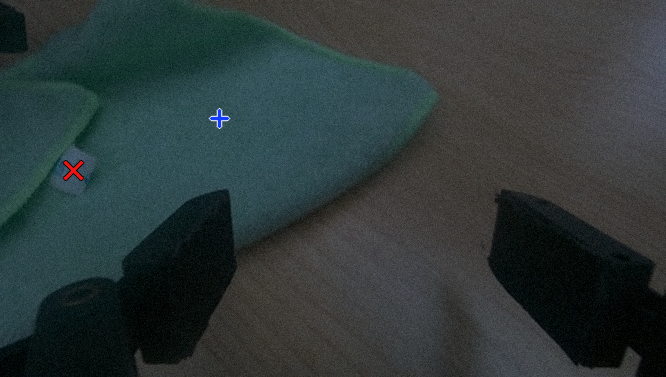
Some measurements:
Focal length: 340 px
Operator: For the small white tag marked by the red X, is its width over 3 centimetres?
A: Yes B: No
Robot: B
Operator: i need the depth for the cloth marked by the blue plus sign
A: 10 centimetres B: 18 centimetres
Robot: B
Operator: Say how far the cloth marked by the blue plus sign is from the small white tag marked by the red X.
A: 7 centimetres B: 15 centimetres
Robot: A
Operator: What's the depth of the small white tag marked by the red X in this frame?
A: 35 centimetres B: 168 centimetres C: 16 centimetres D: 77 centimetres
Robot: C
